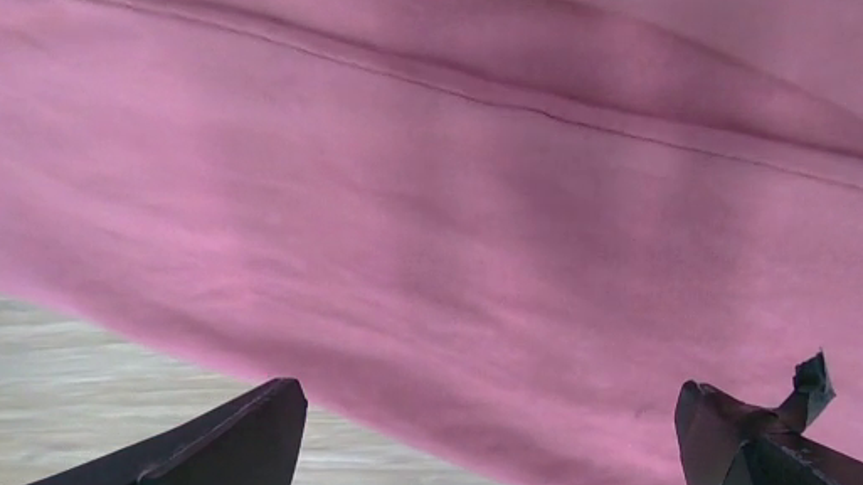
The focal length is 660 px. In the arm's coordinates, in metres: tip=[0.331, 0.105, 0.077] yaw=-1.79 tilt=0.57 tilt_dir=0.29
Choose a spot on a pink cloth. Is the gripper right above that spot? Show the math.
Pink cloth: at (498, 175)
Going straight down, the gripper lands at: (547, 307)
Error right in the picture ≈ -0.015 m
Error up in the picture ≈ 0.039 m
Picture right, in the arm's axes = (cos(yaw), sin(yaw)) = (cos(-1.79), sin(-1.79)) = (-0.217, -0.976)
Picture up, in the arm's axes = (-sin(yaw), cos(yaw)) = (0.976, -0.217)
Move = error right · picture right + error up · picture up = -0.015 · (-0.217, -0.976) + 0.039 · (0.976, -0.217) = (0.041, 0.006) m
Goal = tip + move = (0.331, 0.105) + (0.041, 0.006) = (0.372, 0.111) m
Distance to move = √(0.041² + 0.006²) = 0.041 m
Lined up (within 0.02 m)? 0.041 ≥ 0.02, so no
